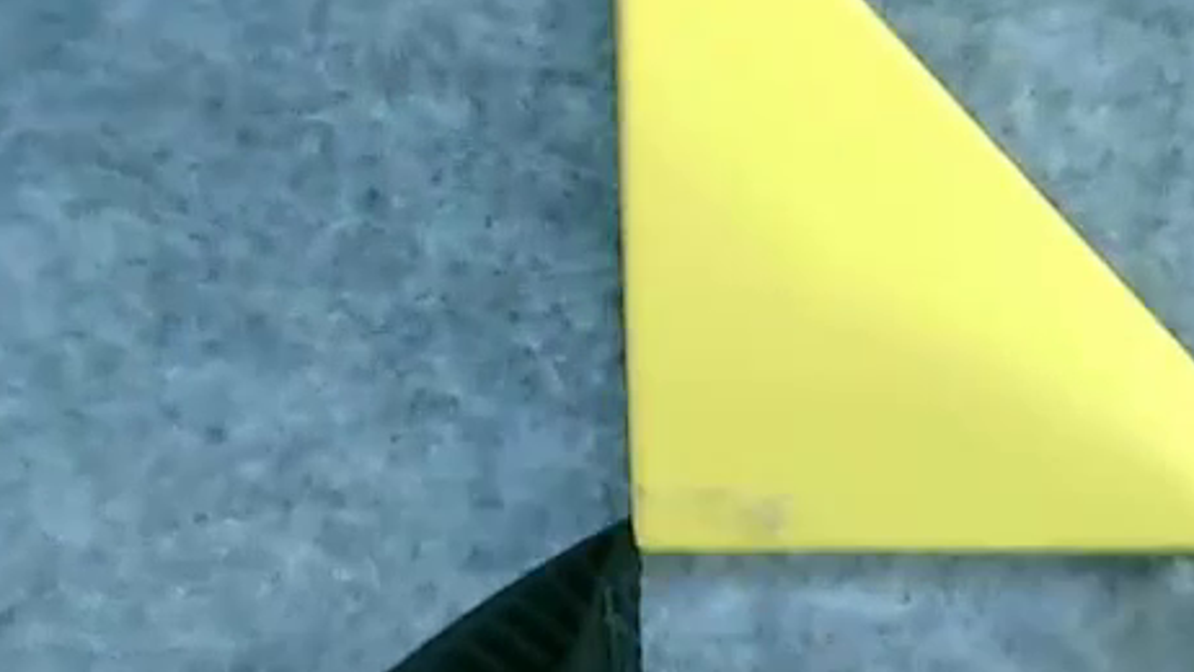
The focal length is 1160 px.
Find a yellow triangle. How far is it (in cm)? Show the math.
Position in the image: (885, 355)
Endpoints: (633, 467), (989, 143)
Apparent span = sqrt((989 - 633)^2 + (467 - 143)^2) = 481 px
Physical span ≈ 4.3 cm
Distance from the camera = focal length * physical span / apparent span = 1160 * 4.3 / 481 = 10.4 cm
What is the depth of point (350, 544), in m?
0.12
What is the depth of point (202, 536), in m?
0.12
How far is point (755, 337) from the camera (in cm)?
10.3
